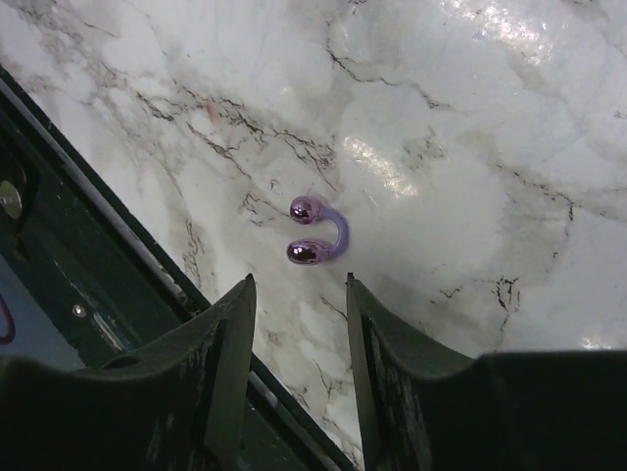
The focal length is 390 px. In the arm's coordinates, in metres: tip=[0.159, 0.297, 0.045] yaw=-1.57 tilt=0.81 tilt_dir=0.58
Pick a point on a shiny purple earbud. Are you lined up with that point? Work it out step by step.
Shiny purple earbud: pixel (308, 210)
Where the gripper would land if lowered vertically: (336, 267)
Error right in the image ≈ -0.009 m
Error up in the image ≈ 0.026 m
Image right, in the arm's axes = (cos(yaw), sin(yaw)) = (cos(-1.57), sin(-1.57)) = (0.001, -1.000)
Image up, in the arm's axes = (-sin(yaw), cos(yaw)) = (1.000, 0.001)
Move = error right × image right + error up × image up = -0.009 × (0.001, -1.000) + 0.026 × (1.000, 0.001) = (0.026, 0.009) m
New position = tip + move = (0.159, 0.297) + (0.026, 0.009) = (0.185, 0.306) m
Distance to move = √(0.026² + 0.009²) = 0.028 m
Lined up (within 0.02 m)? 0.028 ≥ 0.02, so no
